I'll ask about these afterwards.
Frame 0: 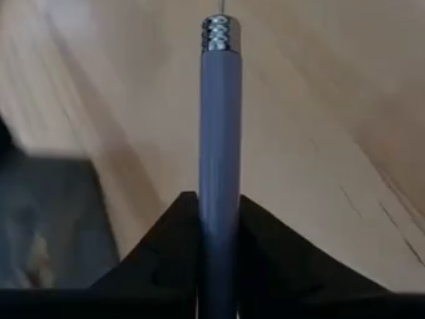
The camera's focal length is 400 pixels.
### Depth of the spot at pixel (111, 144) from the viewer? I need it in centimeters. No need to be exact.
26

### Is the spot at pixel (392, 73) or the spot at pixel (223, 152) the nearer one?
spot at pixel (223, 152)

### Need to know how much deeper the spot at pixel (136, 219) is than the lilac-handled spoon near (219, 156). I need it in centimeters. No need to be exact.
16

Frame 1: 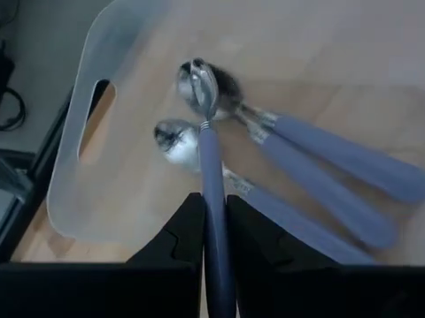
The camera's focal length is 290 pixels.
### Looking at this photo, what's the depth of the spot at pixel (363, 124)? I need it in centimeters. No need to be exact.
17

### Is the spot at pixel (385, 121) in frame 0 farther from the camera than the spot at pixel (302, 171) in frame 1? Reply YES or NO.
NO.

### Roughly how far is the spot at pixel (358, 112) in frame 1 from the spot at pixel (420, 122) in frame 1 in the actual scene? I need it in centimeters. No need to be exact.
3

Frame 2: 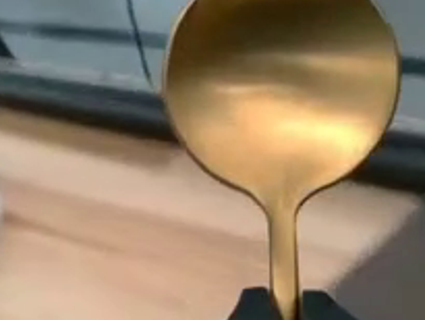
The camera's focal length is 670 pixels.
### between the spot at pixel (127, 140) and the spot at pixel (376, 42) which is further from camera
spot at pixel (127, 140)

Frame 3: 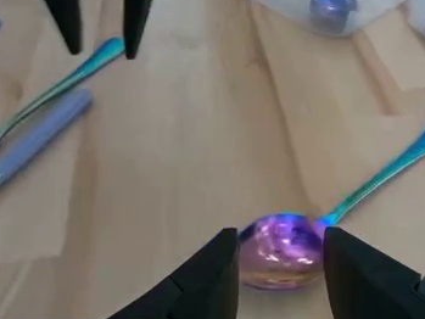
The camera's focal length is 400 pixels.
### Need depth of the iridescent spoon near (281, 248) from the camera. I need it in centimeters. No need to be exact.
18

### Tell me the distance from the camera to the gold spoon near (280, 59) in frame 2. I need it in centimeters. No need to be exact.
12

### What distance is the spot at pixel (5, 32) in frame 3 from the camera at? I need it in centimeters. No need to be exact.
36

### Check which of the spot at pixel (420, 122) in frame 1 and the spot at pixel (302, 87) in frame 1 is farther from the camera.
spot at pixel (302, 87) in frame 1

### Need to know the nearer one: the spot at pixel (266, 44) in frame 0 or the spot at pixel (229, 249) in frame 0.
spot at pixel (229, 249) in frame 0

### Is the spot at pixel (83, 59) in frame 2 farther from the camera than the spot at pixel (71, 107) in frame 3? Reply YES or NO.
YES.

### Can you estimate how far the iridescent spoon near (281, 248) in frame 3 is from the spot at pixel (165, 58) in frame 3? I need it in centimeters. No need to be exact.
21

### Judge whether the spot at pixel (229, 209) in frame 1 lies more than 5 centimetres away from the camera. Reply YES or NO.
YES.

